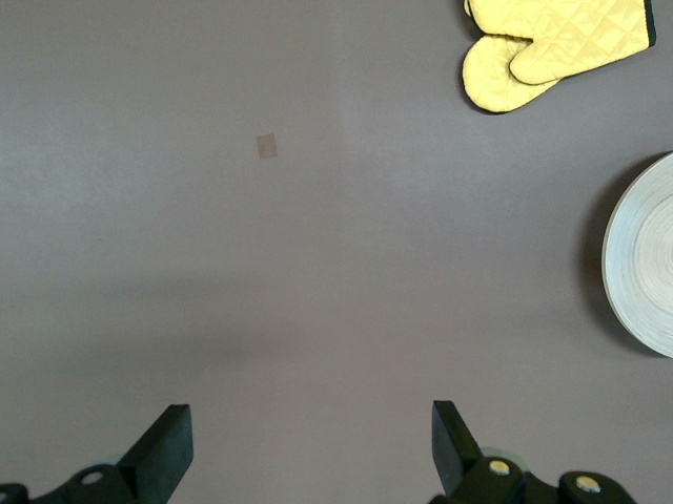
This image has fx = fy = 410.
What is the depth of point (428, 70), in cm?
53.1
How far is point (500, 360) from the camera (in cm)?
58.4
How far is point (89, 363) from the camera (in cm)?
55.9
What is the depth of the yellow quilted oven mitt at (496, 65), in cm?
52.4
